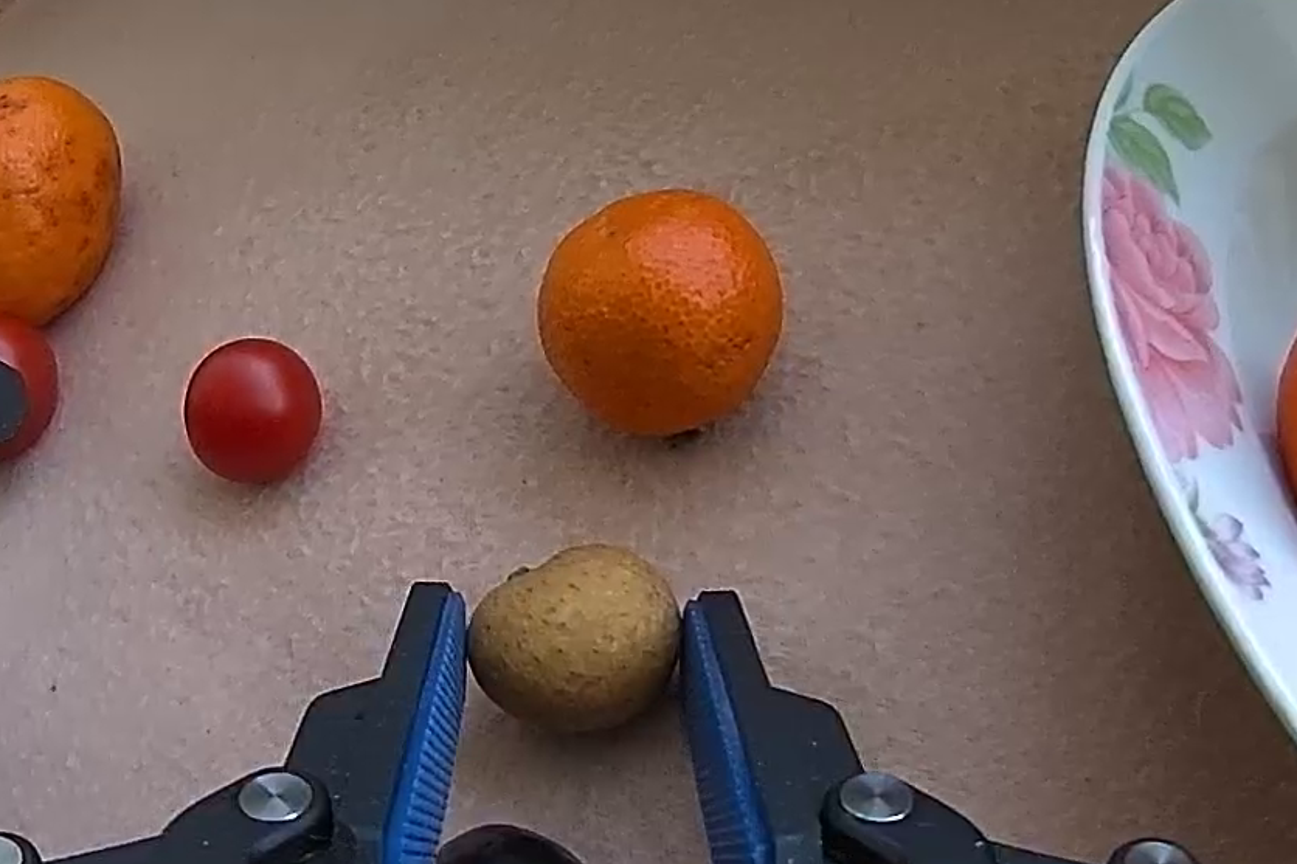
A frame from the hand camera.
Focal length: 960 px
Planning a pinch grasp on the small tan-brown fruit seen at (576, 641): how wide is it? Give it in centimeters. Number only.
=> 2.8
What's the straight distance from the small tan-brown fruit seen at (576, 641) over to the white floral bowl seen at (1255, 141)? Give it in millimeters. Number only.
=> 134
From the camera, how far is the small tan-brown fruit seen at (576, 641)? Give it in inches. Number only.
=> 4.5
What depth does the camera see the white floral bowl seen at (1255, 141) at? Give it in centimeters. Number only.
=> 12.4
